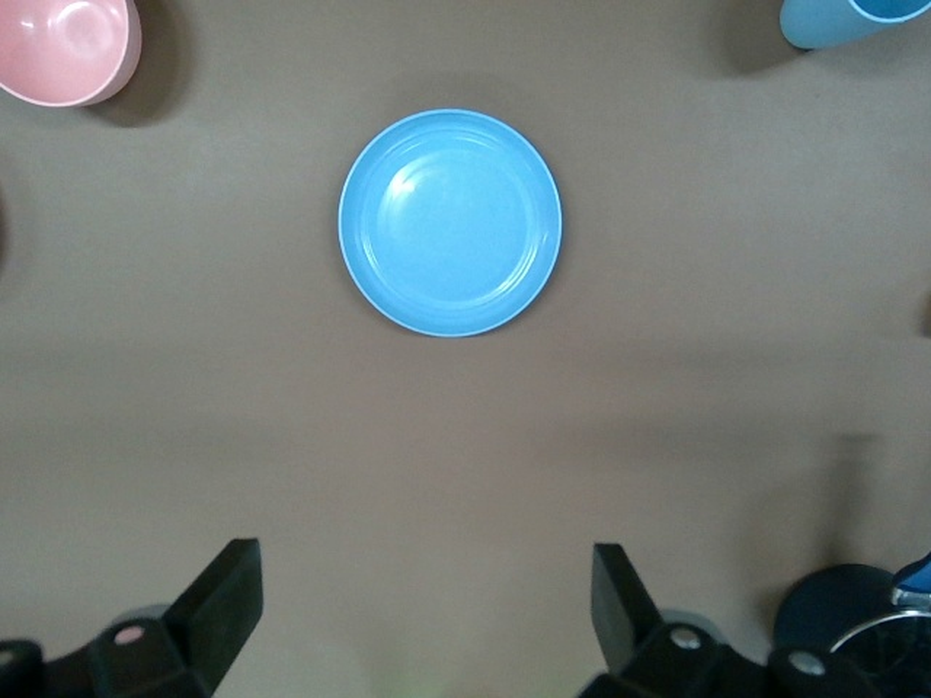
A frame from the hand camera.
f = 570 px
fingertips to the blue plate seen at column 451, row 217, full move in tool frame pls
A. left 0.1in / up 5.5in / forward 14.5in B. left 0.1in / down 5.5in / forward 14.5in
A
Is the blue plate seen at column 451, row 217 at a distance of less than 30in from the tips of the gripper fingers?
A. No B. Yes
B
